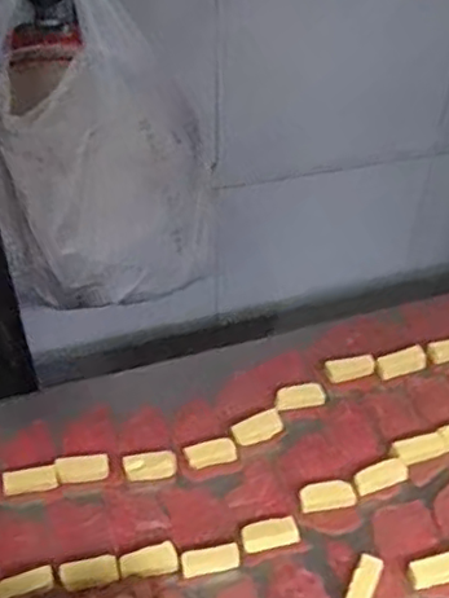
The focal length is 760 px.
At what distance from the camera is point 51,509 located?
0.678m

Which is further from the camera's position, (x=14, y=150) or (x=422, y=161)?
(x=422, y=161)

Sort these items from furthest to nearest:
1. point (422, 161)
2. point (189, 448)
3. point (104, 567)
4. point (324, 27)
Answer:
point (422, 161)
point (324, 27)
point (189, 448)
point (104, 567)

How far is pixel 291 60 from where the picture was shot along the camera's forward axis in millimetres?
942

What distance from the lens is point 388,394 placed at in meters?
0.761

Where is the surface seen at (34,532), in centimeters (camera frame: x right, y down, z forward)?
(-17.0, 20.9, 66.6)

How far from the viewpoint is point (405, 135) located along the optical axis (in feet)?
3.461

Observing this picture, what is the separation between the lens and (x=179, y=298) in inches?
42.63

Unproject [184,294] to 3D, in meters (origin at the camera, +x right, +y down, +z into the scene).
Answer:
(-0.058, -0.006, 1.084)

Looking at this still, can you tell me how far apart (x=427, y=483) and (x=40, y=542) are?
35.1cm

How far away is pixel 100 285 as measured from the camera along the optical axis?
850mm

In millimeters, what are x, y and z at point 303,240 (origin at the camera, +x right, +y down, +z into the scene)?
(115, -86, 1115)

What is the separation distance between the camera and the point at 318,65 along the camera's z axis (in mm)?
971

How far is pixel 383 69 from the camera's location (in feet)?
3.265

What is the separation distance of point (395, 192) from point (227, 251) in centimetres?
26.0

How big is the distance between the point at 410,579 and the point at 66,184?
1.617 feet

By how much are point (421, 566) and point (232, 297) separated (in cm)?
57.5

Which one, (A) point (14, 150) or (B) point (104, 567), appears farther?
(A) point (14, 150)

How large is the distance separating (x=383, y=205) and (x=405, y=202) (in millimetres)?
33

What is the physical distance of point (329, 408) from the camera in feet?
2.463

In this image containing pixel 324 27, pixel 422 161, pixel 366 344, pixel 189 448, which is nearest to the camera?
pixel 189 448

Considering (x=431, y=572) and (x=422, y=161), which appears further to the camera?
(x=422, y=161)

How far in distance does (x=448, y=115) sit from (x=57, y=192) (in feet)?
1.828
